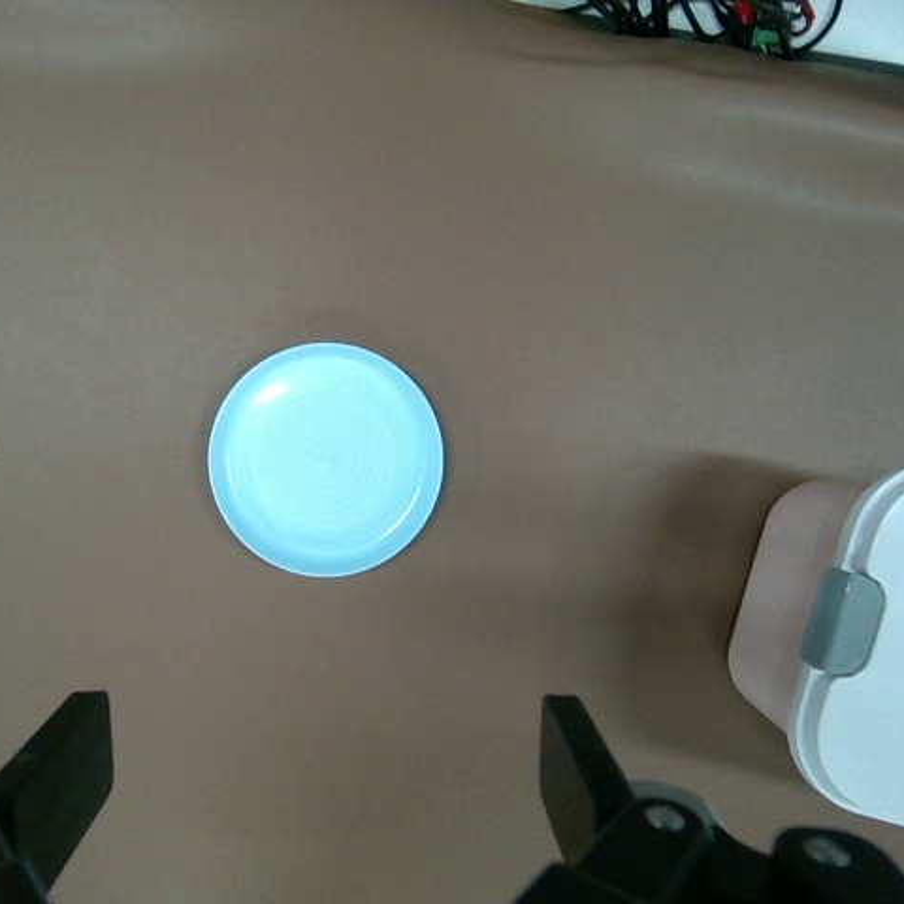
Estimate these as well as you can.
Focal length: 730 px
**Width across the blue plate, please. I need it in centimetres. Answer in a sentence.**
The real-world width of the blue plate is close to 18.4 centimeters.

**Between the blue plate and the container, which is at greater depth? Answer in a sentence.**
Comparing the container and the blue plate, the more distant object is the blue plate.

